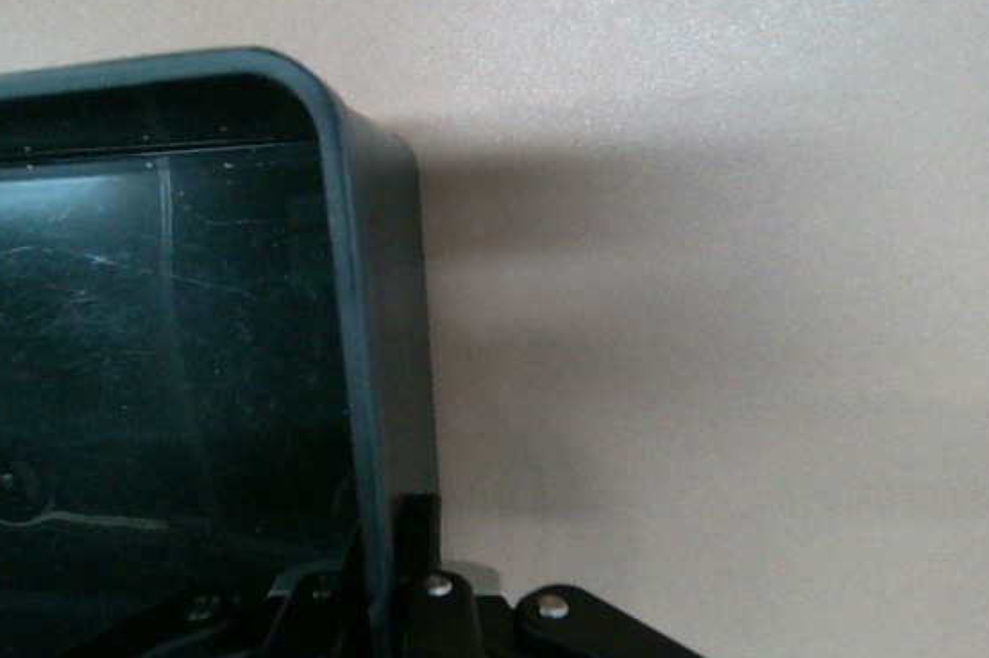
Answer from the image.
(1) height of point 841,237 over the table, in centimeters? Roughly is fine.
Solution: approximately 0 cm
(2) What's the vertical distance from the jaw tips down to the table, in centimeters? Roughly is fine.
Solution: approximately 5 cm
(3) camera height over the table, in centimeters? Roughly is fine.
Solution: approximately 19 cm
